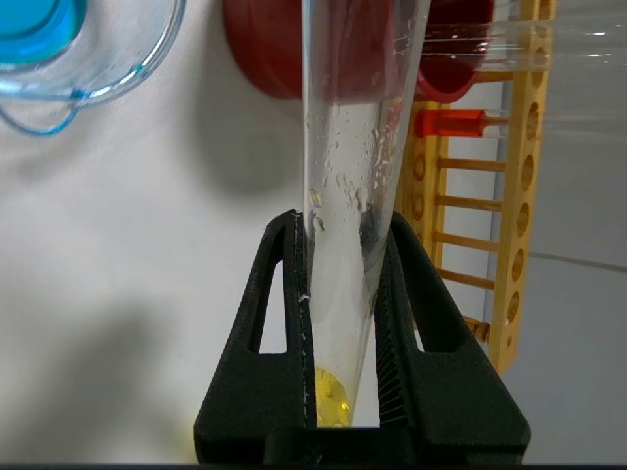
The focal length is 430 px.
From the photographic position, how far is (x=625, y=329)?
418mm

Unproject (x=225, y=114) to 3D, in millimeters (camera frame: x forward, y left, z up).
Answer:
(193, 40, 55)

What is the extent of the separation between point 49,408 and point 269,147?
14.7 cm

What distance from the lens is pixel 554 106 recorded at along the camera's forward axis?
42.1cm

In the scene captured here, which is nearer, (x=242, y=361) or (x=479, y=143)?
(x=242, y=361)

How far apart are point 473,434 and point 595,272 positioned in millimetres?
404

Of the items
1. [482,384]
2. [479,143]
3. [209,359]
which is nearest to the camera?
[482,384]

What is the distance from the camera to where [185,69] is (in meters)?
0.175

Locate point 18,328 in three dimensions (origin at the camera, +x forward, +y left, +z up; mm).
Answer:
(141, 101, -32)

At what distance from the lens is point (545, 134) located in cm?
43.0

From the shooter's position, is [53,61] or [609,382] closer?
[53,61]

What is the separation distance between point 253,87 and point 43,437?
169mm

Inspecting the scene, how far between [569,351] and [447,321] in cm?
40.5

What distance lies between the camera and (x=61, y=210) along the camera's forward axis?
0.146 m

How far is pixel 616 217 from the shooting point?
40.5 centimetres

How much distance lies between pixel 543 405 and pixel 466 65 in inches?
17.82

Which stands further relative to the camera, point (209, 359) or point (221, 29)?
point (209, 359)

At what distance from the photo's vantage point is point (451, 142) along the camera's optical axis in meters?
0.373

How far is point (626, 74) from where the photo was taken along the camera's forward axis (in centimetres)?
38.1

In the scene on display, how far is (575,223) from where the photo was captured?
1.406ft

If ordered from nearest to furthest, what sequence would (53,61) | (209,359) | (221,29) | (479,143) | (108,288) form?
(53,61)
(108,288)
(221,29)
(209,359)
(479,143)

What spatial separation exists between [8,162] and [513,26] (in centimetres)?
24.4

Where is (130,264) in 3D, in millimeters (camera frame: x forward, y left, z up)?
(169, 74, -12)
